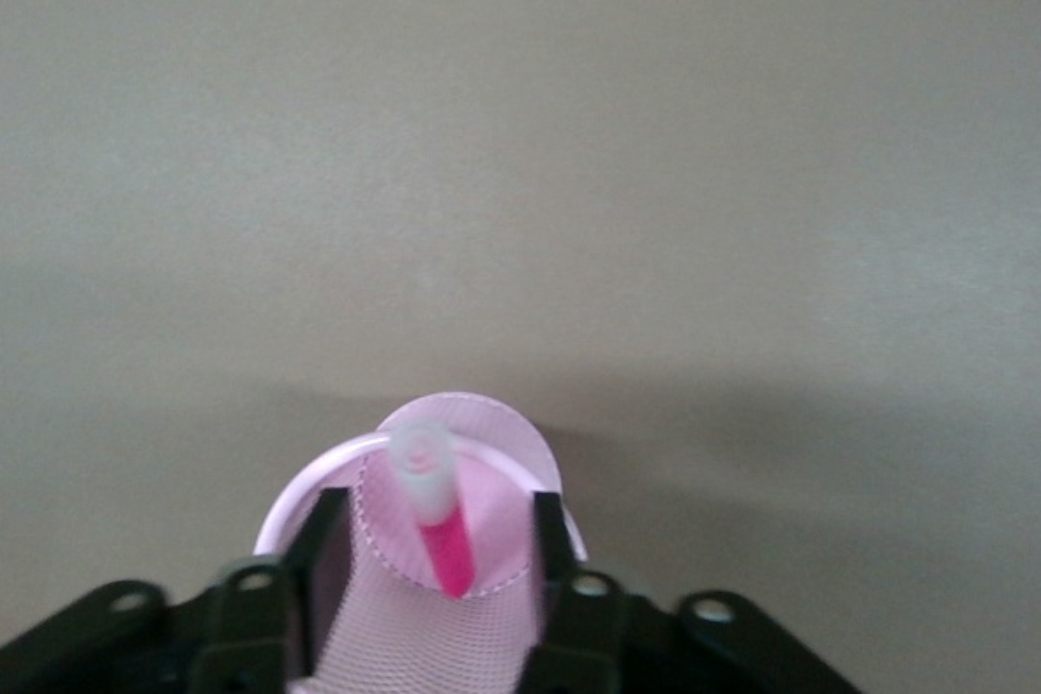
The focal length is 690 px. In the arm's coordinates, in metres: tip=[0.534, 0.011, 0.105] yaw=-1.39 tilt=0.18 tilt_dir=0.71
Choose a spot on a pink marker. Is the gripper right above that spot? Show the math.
Pink marker: pixel (445, 539)
Going straight down, the gripper lands at: (456, 522)
Gap right in the picture ≈ -0.006 m
Gap up in the picture ≈ -0.008 m
Picture right, in the arm's axes = (cos(yaw), sin(yaw)) = (cos(-1.39), sin(-1.39)) = (0.180, -0.984)
Picture up, in the arm's axes = (-sin(yaw), cos(yaw)) = (0.984, 0.180)
Move = gap right * picture right + gap up * picture up = -0.006 * (0.180, -0.984) + (-0.008) * (0.984, 0.180) = (-0.009, 0.004) m
New position = tip + move = (0.534, 0.011) + (-0.009, 0.004) = (0.525, 0.015) m
Length of the move = sqrt((-0.009)^2 + 0.004^2) = 0.010 m
Lined up (within 0.02 m)? 0.010 < 0.02, so yes
